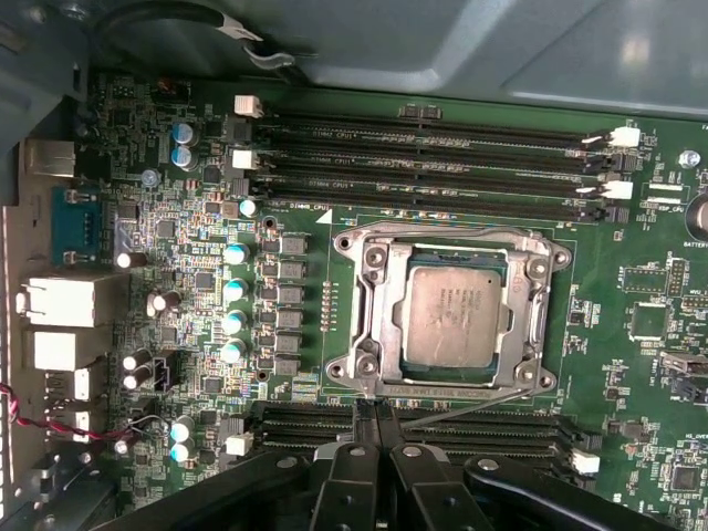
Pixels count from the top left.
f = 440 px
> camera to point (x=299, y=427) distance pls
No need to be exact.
approx. 0.19 m
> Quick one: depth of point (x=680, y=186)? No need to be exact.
approx. 0.19 m
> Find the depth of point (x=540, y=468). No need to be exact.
approx. 0.20 m
